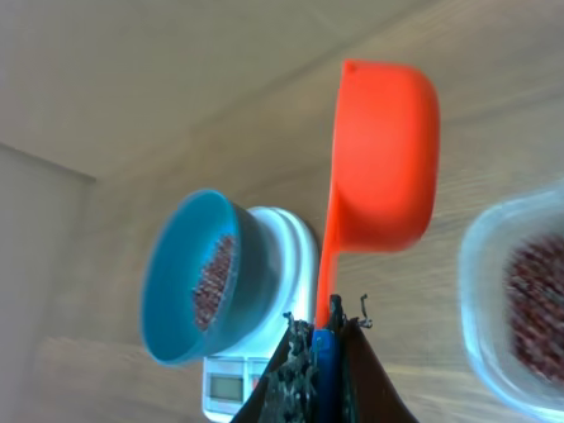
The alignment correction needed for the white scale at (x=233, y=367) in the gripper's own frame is 11 cm to the left and 27 cm down.
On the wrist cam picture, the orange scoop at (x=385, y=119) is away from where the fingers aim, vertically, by 4 cm up.
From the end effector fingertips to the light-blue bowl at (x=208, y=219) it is 39 cm.
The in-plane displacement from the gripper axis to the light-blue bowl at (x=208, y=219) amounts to 15 cm to the left and 15 cm down.
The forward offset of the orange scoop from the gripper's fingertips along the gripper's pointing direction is 4 cm.
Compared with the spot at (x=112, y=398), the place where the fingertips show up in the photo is higher.
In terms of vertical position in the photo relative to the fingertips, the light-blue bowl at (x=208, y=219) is further up.
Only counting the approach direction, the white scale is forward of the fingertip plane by 24 cm.
